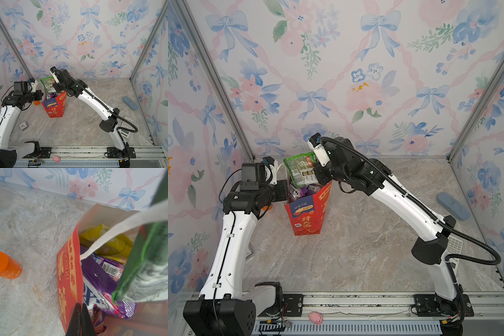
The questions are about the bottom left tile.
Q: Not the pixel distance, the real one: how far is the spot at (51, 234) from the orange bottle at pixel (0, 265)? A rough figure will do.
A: About 207 millimeters
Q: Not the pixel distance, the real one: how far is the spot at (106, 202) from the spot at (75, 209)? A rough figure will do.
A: About 206 millimeters
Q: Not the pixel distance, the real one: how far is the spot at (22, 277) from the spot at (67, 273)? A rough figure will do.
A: About 266 millimeters
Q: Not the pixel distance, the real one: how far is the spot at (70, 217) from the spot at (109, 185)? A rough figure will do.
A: About 244 millimeters
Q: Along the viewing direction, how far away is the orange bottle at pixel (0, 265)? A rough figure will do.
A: About 210 millimeters
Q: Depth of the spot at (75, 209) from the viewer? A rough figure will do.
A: About 461 millimeters
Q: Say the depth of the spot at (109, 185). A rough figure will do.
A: About 468 millimeters
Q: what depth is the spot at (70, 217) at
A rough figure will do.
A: About 437 millimeters
